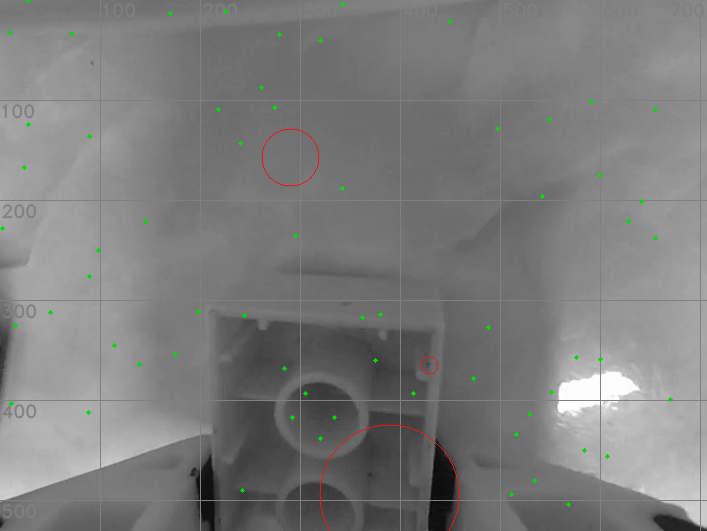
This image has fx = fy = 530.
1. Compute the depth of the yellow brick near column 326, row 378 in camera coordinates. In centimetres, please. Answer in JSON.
{"value_cm": 7.5}
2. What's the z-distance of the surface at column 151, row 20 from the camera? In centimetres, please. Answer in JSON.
{"value_cm": 8.5}
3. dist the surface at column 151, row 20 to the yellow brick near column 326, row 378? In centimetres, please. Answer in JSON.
{"value_cm": 6.4}
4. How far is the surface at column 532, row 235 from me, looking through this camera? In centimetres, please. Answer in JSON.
{"value_cm": 8.7}
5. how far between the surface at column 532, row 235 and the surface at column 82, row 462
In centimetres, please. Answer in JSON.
{"value_cm": 9.9}
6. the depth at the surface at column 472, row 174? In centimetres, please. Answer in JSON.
{"value_cm": 8.5}
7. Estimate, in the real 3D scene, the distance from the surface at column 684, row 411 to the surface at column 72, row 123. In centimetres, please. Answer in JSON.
{"value_cm": 11.6}
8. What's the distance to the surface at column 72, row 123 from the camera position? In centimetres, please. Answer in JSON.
{"value_cm": 9.0}
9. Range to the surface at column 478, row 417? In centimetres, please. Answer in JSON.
{"value_cm": 9.5}
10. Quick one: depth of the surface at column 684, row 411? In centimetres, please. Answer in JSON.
{"value_cm": 9.1}
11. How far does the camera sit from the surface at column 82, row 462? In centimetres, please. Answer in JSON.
{"value_cm": 10.8}
